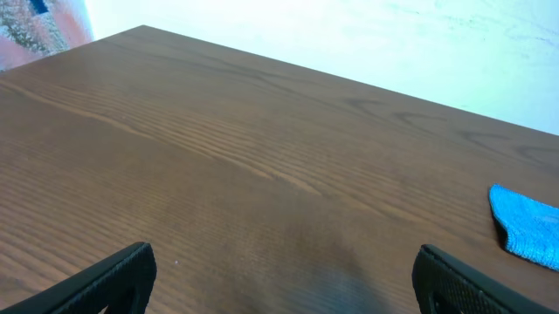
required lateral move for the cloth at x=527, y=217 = right
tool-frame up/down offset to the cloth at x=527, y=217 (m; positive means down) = 0.14
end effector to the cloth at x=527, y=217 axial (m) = 0.20
